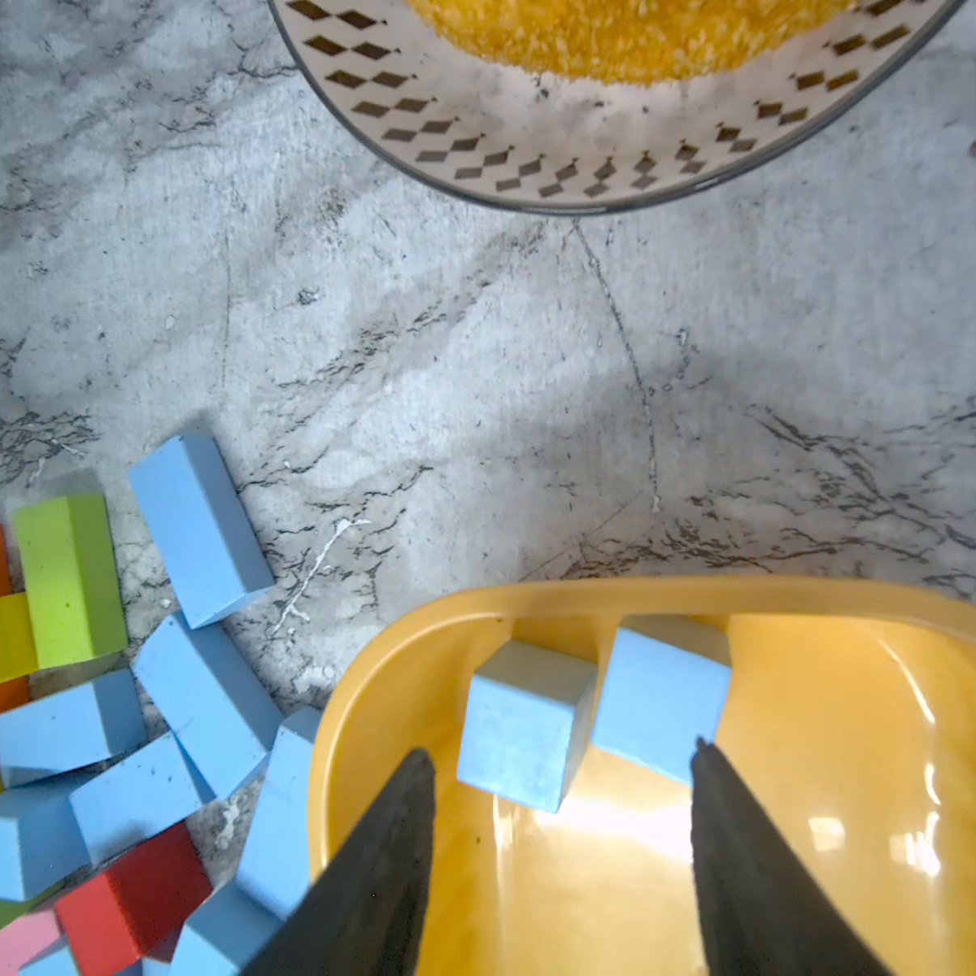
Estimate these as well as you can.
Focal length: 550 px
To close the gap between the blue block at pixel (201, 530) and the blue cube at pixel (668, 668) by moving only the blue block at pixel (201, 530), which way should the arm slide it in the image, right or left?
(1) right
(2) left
(1)
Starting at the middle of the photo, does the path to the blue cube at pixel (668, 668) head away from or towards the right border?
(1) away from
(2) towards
(2)
